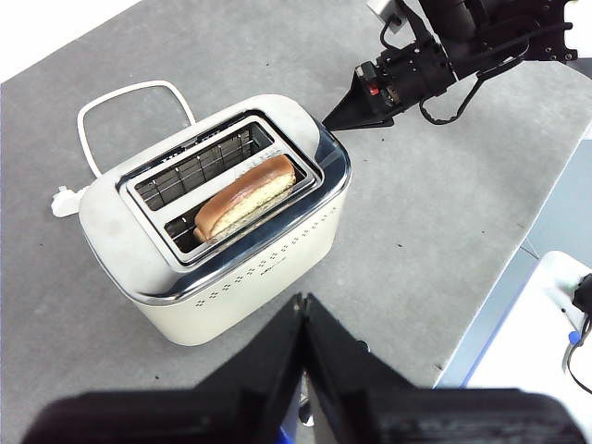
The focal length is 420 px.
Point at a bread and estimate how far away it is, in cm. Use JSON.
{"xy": [272, 178], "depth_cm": 39.1}
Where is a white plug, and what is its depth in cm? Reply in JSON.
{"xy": [67, 201], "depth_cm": 56.1}
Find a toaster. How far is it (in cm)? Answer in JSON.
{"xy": [194, 287], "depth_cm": 35.0}
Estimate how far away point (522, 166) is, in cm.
65.9
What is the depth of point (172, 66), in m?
0.713
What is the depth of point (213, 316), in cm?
42.5
